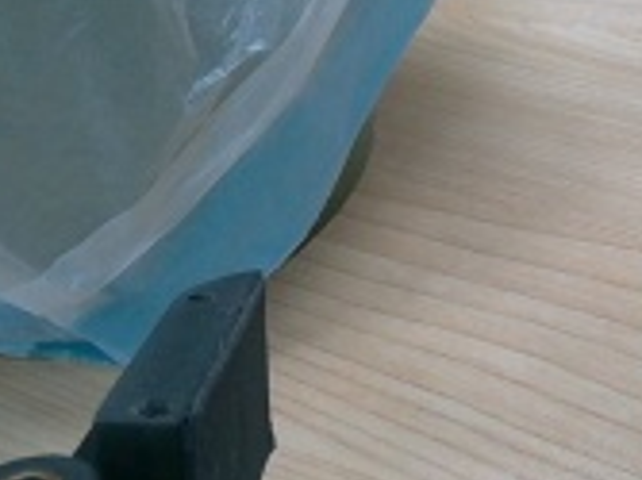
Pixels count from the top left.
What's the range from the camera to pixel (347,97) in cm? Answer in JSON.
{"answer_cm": 17.9}
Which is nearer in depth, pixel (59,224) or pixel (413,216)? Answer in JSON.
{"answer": "pixel (59,224)"}
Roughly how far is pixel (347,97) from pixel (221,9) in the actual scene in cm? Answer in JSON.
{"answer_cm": 3.7}
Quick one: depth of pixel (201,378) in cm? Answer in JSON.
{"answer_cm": 7.9}
